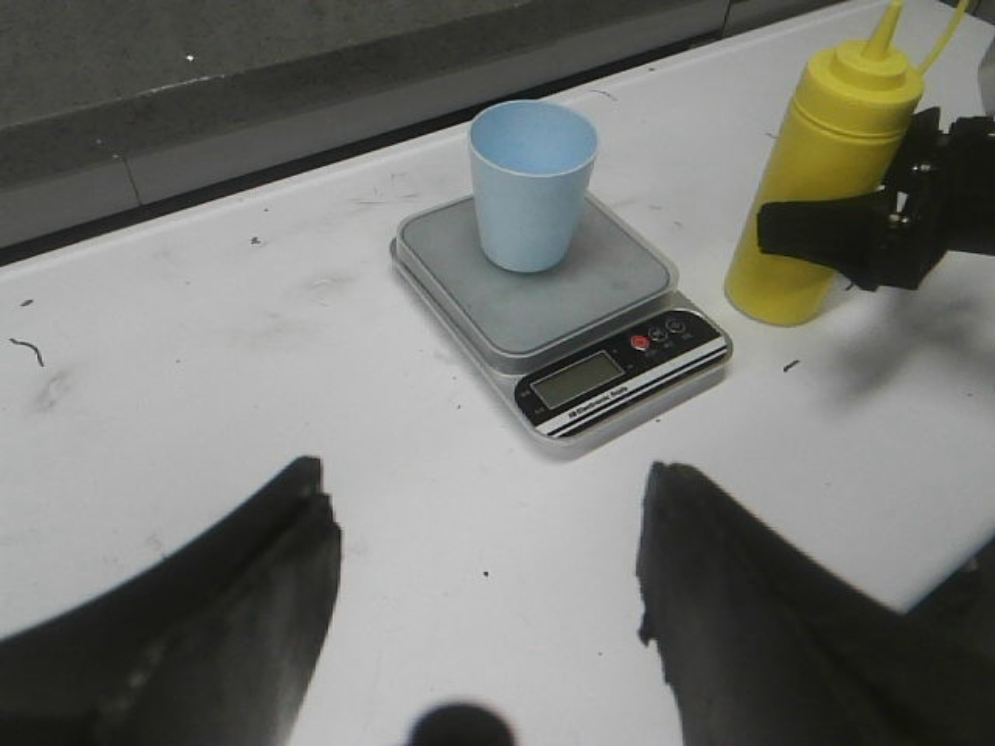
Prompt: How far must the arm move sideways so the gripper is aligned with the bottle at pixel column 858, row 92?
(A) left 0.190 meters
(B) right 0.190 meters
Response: (B) right 0.190 meters

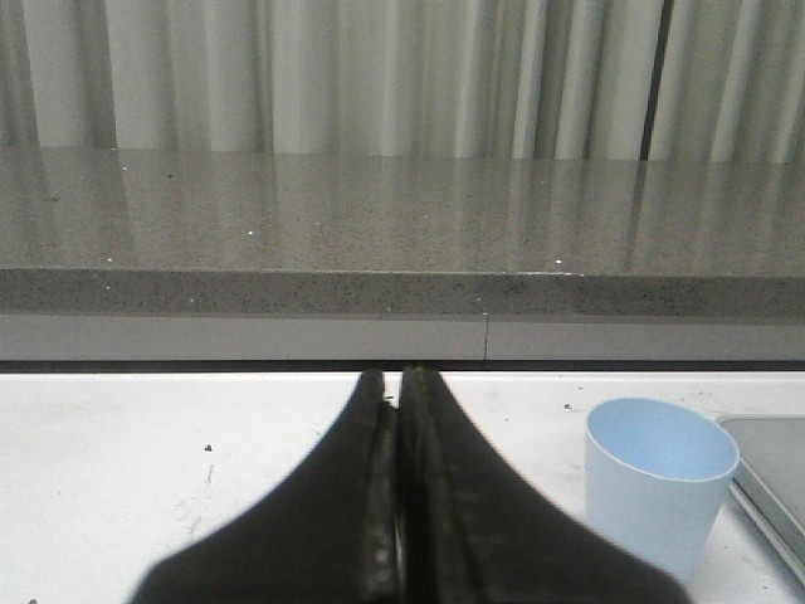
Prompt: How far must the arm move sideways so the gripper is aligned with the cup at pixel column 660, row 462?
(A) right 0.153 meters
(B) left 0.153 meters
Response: (A) right 0.153 meters

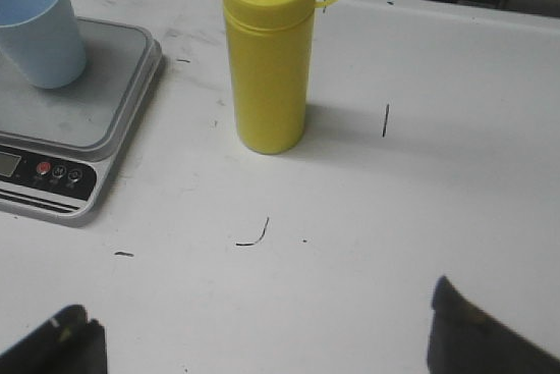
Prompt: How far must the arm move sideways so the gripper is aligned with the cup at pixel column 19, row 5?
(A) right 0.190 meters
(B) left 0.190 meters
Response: (B) left 0.190 meters

